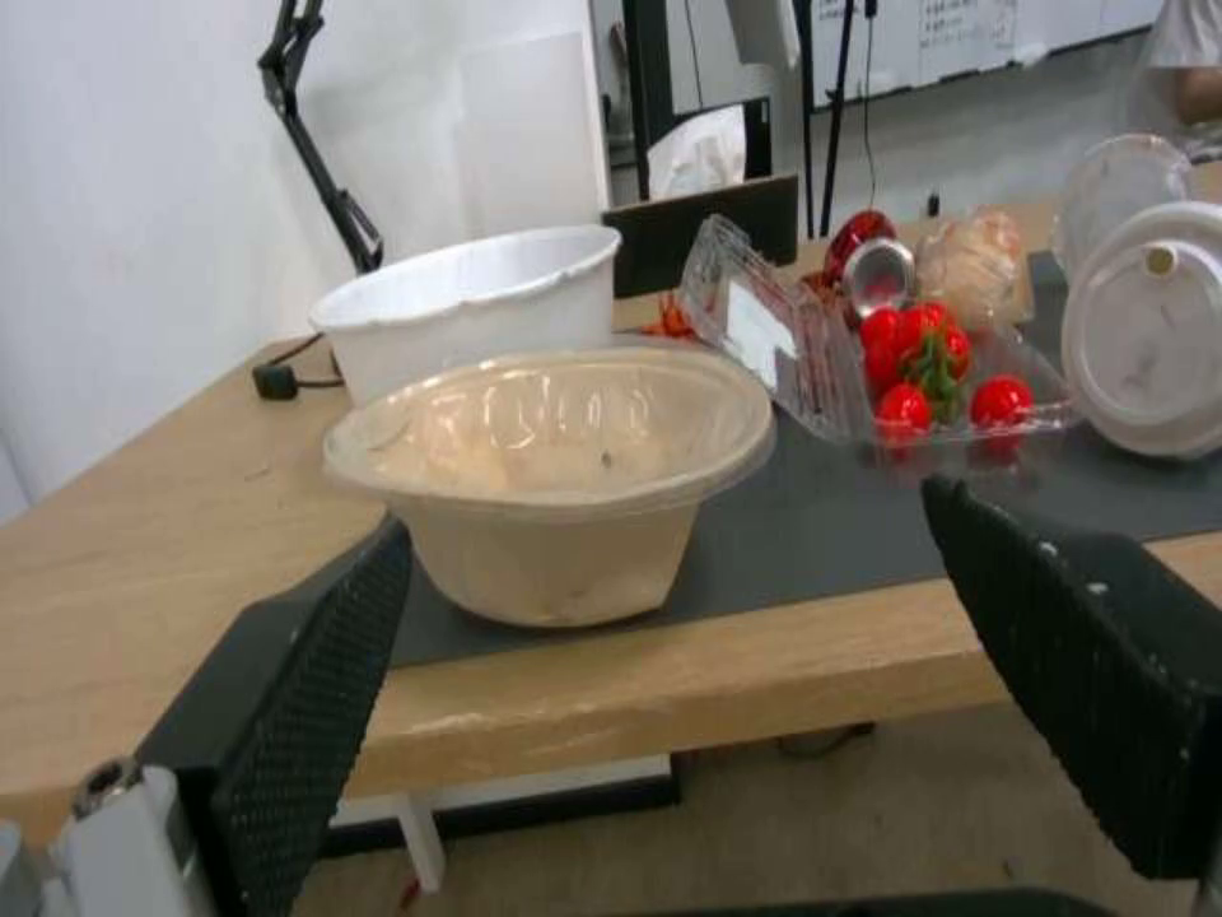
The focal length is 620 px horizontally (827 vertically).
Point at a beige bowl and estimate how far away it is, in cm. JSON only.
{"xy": [511, 524], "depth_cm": 20.7}
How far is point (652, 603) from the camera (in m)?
0.25
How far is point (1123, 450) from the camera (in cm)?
28.9
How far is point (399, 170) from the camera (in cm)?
75.8
